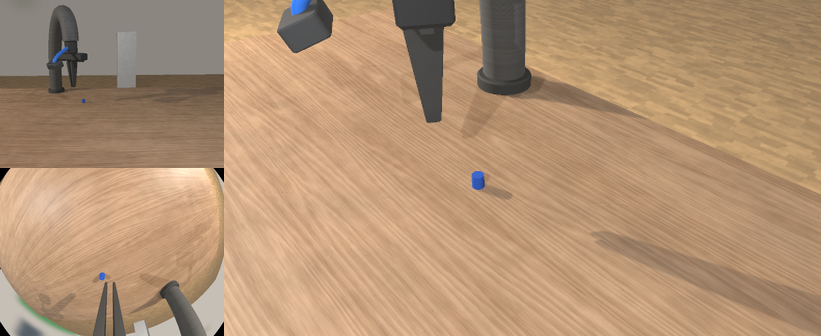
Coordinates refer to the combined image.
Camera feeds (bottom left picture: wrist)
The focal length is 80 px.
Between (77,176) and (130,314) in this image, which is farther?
(130,314)

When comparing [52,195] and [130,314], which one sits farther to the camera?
[130,314]

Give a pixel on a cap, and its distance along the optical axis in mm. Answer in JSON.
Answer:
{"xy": [102, 276], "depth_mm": 202}

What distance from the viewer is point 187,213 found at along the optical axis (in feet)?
0.503

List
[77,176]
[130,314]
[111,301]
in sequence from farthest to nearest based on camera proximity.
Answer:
1. [130,314]
2. [111,301]
3. [77,176]

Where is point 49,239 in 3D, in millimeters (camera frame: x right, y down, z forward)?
(-174, -34, 179)

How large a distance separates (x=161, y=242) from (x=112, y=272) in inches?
6.01

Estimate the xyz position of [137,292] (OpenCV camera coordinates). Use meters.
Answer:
(0.090, 0.142, 0.255)

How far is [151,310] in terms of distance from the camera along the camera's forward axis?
60.40 inches

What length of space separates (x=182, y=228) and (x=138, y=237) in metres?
0.152

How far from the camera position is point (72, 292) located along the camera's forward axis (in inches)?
9.90

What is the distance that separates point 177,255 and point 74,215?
12.28 inches

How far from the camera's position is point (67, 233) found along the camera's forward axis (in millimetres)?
176

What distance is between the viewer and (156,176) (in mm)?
123

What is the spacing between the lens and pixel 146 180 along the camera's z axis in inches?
5.11

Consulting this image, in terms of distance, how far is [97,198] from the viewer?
14.9 cm

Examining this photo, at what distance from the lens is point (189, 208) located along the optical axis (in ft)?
0.484

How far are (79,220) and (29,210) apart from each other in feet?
0.657
